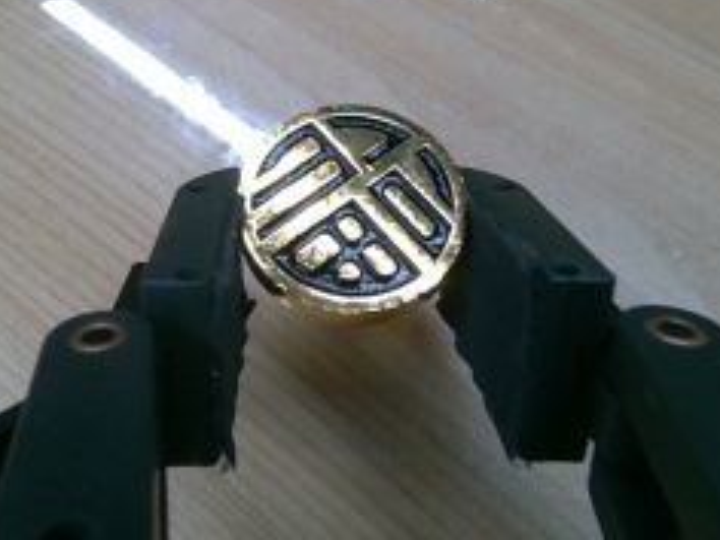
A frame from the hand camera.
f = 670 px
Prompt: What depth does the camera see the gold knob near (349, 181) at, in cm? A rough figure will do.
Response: 9 cm

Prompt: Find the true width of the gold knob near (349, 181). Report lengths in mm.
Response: 28 mm

